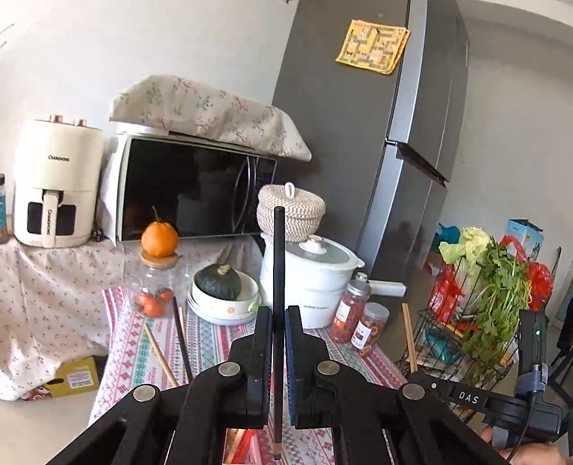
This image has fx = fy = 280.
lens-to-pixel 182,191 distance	0.644 m
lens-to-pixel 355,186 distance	0.853 m
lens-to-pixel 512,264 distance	0.391 m
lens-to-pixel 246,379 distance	0.073 m
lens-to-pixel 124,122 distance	0.430 m
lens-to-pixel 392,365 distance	0.552 m
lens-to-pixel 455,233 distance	2.462 m
